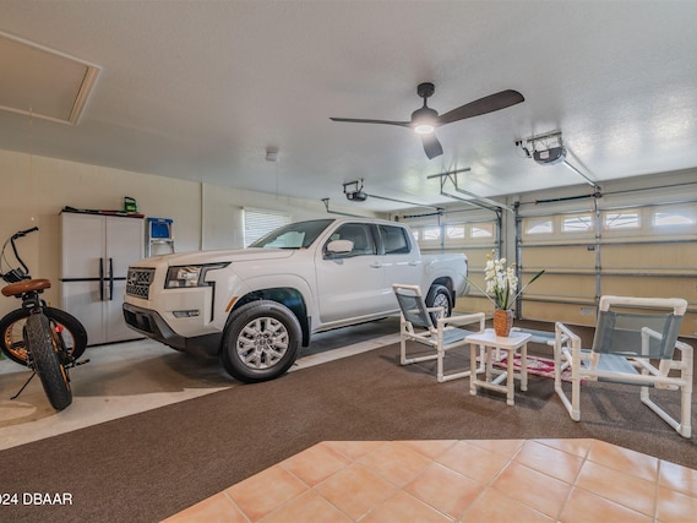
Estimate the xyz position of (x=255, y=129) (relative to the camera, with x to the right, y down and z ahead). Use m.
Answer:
(-1.06, -1.52, 3.73)

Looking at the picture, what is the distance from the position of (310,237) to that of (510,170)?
12.2 ft

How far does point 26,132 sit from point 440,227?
8.01 metres

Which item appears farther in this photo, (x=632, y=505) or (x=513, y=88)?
(x=513, y=88)

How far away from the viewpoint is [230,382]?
333 centimetres

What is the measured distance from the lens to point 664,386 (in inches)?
85.1

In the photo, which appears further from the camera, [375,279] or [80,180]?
[80,180]

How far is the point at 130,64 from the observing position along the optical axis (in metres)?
2.55

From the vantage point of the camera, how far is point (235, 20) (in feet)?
6.74

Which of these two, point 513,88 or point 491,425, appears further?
point 513,88

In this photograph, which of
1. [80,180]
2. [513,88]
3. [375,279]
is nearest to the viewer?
[513,88]

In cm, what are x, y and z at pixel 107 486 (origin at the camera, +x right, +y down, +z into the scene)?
(-130, 122, 181)

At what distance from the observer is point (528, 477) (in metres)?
1.75

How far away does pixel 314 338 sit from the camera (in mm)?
5190

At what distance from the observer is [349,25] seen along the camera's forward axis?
2053mm

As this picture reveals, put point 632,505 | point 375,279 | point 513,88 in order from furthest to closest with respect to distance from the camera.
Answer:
point 375,279 → point 513,88 → point 632,505

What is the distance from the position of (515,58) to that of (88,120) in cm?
420

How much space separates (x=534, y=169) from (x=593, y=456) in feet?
15.0

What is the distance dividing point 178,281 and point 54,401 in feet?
4.11

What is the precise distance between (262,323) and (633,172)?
6.56 metres

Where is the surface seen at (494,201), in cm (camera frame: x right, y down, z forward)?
(340, -139, 721)

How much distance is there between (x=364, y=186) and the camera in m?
6.60

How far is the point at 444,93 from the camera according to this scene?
2.83 meters
